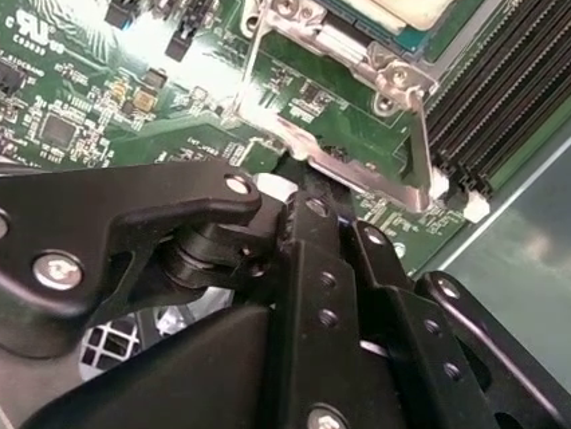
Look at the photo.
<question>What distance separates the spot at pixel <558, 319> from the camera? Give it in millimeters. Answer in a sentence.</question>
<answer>The spot at pixel <558, 319> has a depth from the camera of 170 mm.</answer>
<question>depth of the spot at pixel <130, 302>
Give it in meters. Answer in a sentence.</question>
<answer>Measured from the camera, the spot at pixel <130, 302> is 0.098 m away.</answer>
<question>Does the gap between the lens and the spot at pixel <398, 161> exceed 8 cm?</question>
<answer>yes</answer>
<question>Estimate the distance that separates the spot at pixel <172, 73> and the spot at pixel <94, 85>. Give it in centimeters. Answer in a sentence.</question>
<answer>The 3D distance between the spot at pixel <172, 73> and the spot at pixel <94, 85> comes to 2.9 cm.</answer>
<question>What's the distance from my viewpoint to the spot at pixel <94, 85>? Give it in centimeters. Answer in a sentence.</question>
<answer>The spot at pixel <94, 85> sits 19.1 cm from the camera.</answer>
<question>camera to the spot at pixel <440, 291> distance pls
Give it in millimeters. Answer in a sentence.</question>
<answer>The depth of the spot at pixel <440, 291> is 117 mm.</answer>
